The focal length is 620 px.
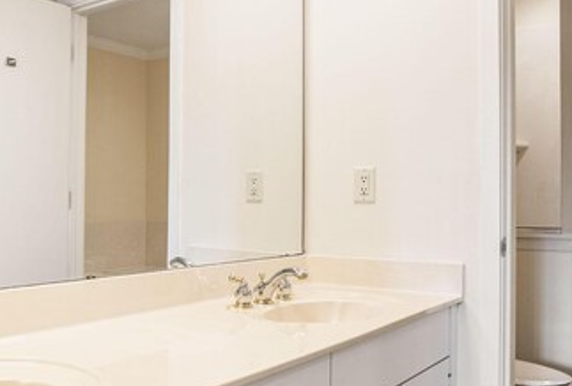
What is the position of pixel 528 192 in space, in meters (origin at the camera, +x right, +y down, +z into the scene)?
(1.14, 0.00, 3.15)

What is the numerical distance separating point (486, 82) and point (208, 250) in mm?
940

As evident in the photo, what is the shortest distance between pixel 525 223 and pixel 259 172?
5.03 feet

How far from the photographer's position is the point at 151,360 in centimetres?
107

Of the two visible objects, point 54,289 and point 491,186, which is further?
point 491,186

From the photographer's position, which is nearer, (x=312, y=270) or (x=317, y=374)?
(x=317, y=374)

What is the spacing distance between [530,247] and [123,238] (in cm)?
186

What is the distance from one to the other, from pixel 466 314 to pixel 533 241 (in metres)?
0.98

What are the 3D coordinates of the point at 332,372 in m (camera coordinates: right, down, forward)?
(0.09, 0.37, 1.28)

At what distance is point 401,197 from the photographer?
2.03 m

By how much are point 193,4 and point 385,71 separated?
65 centimetres

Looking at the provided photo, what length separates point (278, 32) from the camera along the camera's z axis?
2.17 metres

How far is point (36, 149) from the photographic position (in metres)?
1.36

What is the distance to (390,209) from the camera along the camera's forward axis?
2.05m

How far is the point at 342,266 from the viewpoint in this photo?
2.13 m

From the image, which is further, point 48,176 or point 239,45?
point 239,45

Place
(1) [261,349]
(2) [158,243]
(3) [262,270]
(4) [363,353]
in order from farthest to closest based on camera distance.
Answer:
1. (3) [262,270]
2. (2) [158,243]
3. (4) [363,353]
4. (1) [261,349]

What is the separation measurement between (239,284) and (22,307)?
2.44ft

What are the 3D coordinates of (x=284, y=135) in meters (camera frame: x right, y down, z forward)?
(-0.01, -0.20, 2.18)

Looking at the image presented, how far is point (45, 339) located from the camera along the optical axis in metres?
1.23

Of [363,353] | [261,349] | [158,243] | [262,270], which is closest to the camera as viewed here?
[261,349]

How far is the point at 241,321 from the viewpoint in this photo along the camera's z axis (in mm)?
1516

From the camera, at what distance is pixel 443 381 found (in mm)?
1830
